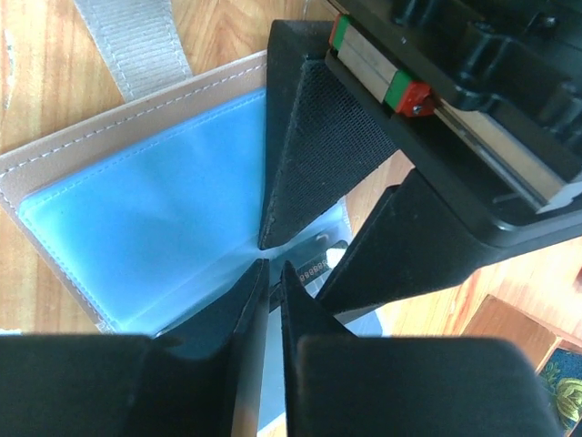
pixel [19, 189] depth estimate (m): 0.104
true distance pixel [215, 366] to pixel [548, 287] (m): 0.341
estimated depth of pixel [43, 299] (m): 0.122
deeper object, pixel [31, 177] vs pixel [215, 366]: pixel [31, 177]
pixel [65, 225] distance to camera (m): 0.107
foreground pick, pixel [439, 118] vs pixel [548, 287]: pixel [439, 118]
